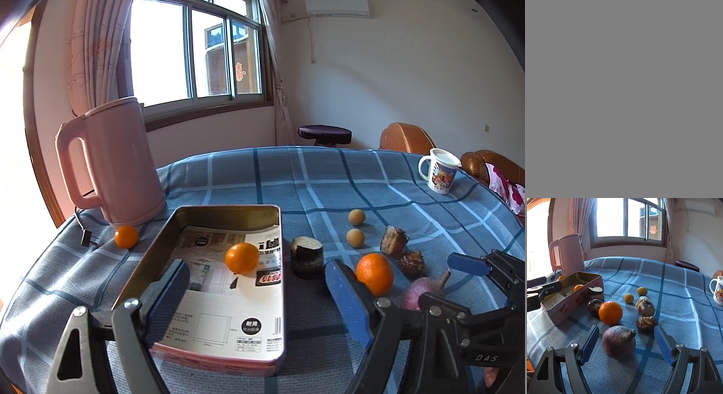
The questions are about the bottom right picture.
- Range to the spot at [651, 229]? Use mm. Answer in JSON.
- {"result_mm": 1586}
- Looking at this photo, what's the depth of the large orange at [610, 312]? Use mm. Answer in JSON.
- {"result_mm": 163}
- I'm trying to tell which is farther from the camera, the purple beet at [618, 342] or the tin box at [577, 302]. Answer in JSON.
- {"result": "tin box"}
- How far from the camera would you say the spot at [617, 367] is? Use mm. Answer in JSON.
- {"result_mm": 107}
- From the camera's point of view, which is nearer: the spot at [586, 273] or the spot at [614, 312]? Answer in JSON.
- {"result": "spot at [614, 312]"}
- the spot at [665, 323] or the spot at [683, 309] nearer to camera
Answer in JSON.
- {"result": "spot at [665, 323]"}
